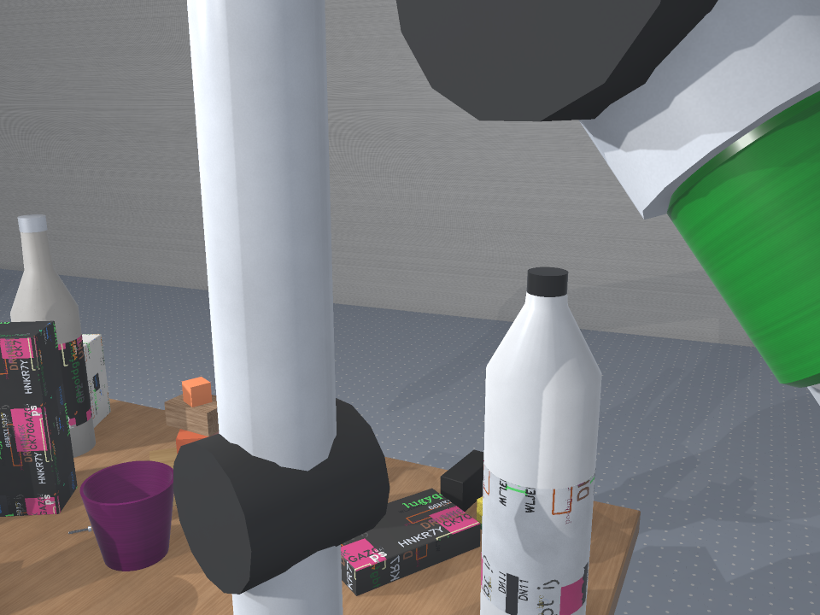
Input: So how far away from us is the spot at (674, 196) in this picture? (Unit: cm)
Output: 21.1 cm
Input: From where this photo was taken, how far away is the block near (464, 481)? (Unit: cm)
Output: 81.1 cm
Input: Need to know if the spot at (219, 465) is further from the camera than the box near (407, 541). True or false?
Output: False
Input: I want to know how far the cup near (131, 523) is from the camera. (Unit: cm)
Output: 70.2 cm
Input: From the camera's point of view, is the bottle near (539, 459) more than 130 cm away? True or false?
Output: False
